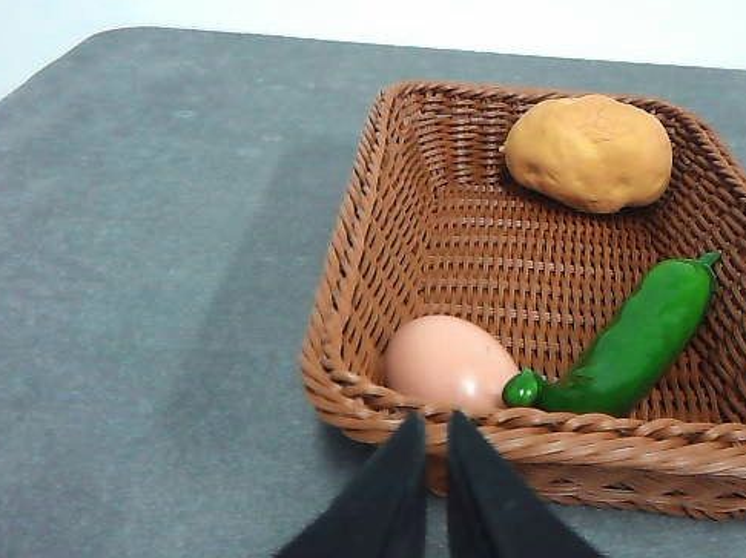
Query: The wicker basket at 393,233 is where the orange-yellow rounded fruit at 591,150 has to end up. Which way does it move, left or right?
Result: left
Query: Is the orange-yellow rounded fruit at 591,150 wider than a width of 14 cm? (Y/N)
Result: N
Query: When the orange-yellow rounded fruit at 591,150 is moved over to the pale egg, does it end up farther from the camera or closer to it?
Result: closer
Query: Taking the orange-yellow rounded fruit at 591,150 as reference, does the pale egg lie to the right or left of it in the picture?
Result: left
